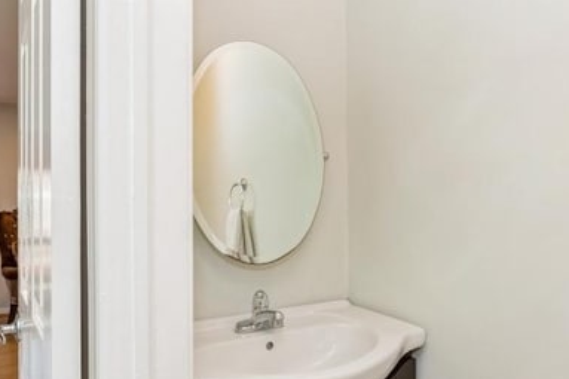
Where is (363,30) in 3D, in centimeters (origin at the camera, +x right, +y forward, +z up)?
(25, 145, 50)

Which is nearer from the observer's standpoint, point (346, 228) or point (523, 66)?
point (523, 66)

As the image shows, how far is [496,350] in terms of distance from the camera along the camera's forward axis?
1.01 meters

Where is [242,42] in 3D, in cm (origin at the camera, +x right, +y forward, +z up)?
(-12, 135, 43)

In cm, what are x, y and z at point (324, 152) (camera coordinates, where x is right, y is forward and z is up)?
(13, 147, 12)

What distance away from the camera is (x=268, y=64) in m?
1.39

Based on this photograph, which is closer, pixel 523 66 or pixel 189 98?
pixel 189 98

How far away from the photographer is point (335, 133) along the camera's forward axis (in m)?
1.51

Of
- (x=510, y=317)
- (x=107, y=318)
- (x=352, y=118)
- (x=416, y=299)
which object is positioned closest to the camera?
(x=107, y=318)

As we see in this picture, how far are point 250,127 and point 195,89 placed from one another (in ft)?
0.67

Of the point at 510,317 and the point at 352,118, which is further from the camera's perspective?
the point at 352,118

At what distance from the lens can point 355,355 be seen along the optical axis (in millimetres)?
1204

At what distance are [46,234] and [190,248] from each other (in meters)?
0.23

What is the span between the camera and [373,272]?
1.38 m

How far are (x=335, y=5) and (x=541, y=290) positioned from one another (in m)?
1.07

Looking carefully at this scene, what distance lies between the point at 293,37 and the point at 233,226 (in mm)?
627

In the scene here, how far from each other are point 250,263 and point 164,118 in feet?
2.78

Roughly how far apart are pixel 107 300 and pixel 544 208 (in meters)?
0.86

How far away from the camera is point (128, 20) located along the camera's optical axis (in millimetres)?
525

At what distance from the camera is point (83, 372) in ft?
1.83

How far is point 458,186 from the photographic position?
111 centimetres

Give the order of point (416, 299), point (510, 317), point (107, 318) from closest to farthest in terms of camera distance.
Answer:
point (107, 318) → point (510, 317) → point (416, 299)

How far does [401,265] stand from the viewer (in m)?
1.27
